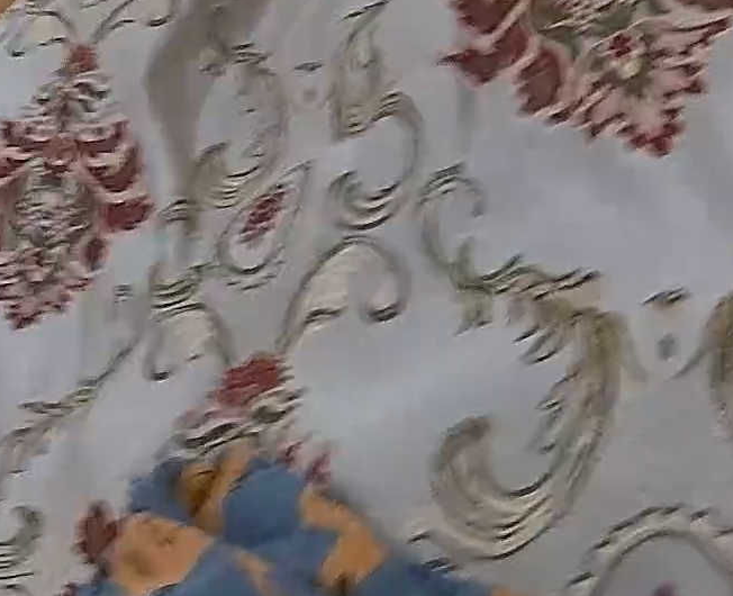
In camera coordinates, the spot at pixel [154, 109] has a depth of 49.8 centimetres.
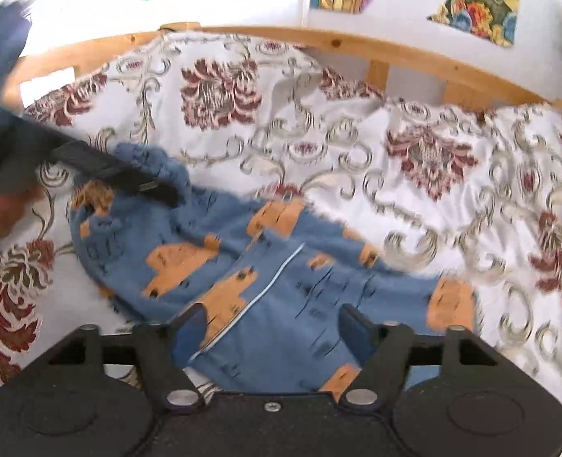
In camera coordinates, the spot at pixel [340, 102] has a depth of 54.6 centimetres.
